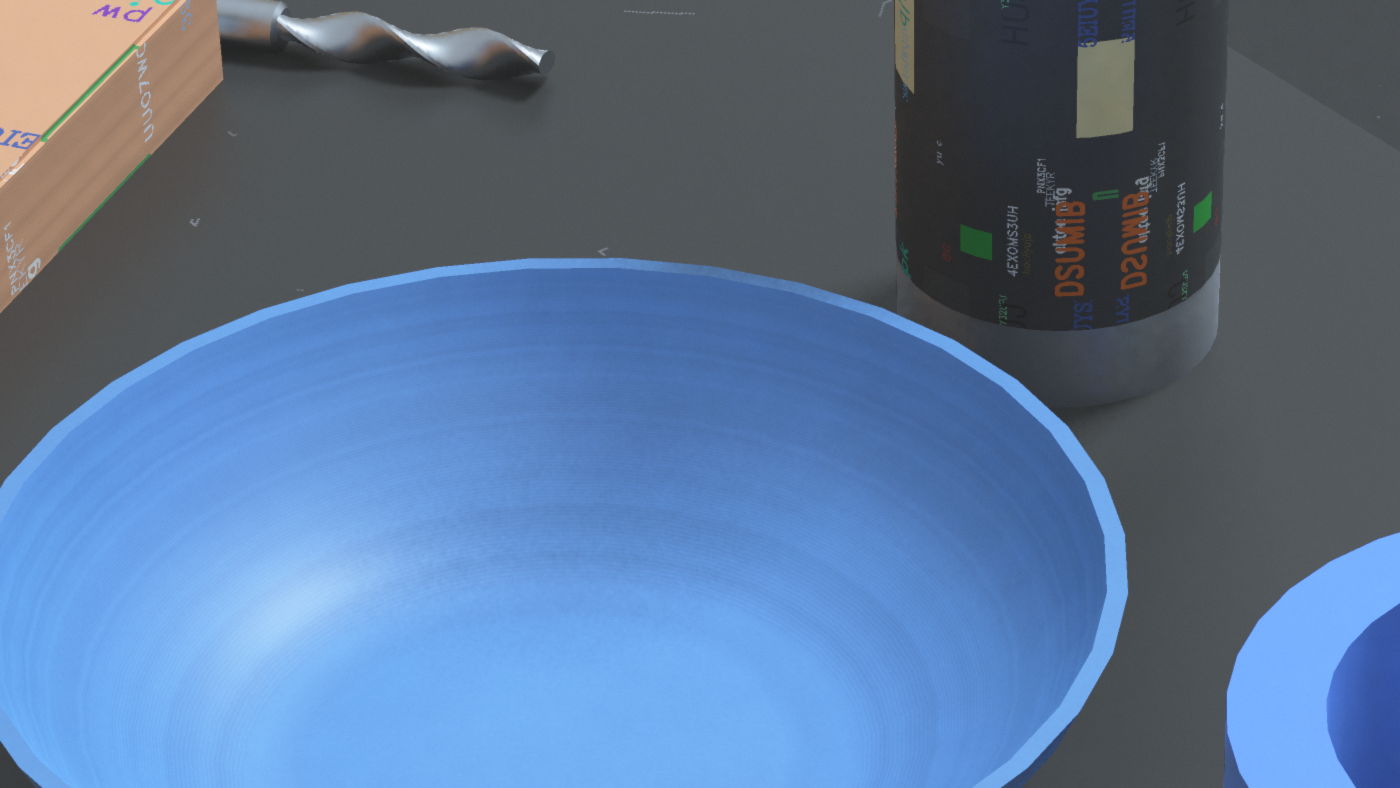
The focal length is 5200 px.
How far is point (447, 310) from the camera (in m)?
0.826
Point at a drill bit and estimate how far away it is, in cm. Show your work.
Pixel: (377, 41)
Edge pixels: (218, 19), (553, 63)
Apparent span = sqrt((553 - 218)**2 + (63 - 19)**2) = 338 px
Physical span ~ 6.4 cm
Depth = focal length * physical span / apparent span = 5200 * 6.4 / 338 = 98.5 cm
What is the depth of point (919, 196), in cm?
85.4
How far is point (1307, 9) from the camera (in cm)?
277.2
